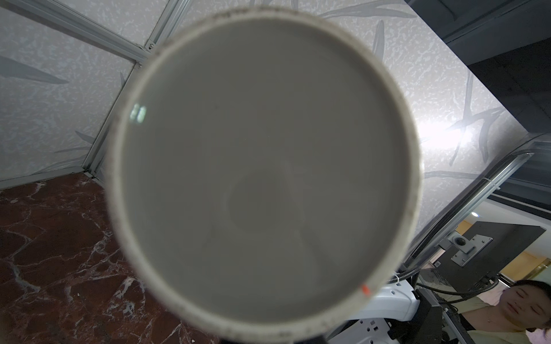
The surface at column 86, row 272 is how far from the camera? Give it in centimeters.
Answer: about 41.3 cm
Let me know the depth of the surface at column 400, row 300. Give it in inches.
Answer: about 12.5 in
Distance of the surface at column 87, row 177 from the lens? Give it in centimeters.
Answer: about 58.7 cm
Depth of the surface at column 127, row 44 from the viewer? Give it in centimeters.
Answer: about 48.1 cm
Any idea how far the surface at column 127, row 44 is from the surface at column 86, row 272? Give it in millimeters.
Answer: about 503 mm
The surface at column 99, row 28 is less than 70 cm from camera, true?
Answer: yes
